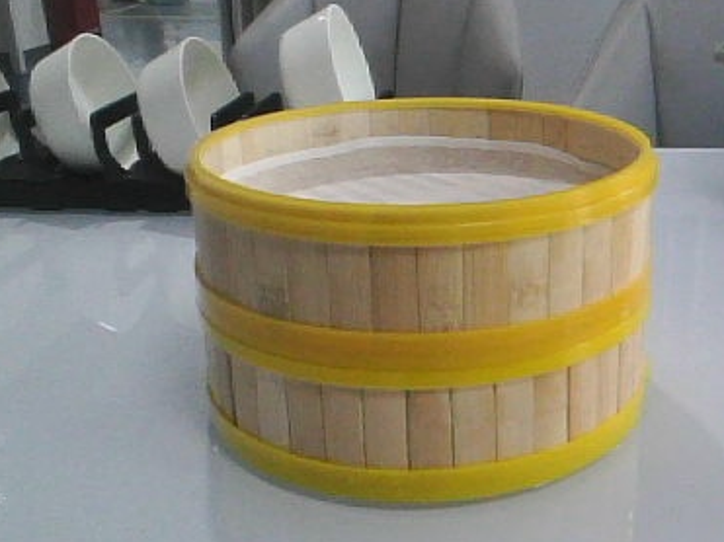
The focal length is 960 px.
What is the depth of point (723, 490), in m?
0.41
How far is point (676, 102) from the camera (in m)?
1.08
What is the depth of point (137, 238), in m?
0.73
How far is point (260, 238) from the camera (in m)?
0.38
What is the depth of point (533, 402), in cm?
39.7
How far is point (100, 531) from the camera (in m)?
0.39
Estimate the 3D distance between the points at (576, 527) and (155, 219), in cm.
51.0
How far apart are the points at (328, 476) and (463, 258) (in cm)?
11.1
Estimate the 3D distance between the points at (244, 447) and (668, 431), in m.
0.20
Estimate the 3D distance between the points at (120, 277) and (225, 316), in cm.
28.4
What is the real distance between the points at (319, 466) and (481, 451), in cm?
6.8
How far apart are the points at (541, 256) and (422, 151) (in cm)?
20.8
